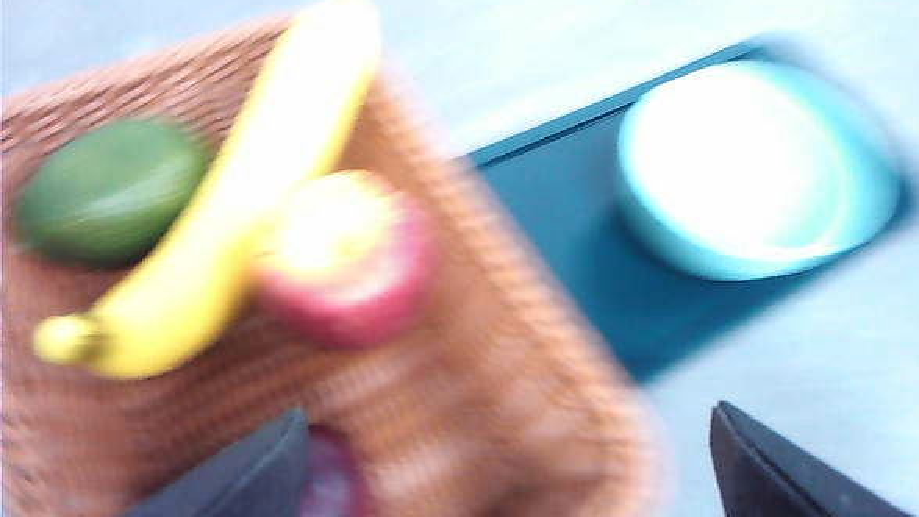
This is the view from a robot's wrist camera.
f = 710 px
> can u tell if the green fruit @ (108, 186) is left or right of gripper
Left.
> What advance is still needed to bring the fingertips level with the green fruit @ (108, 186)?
18.7 centimetres.
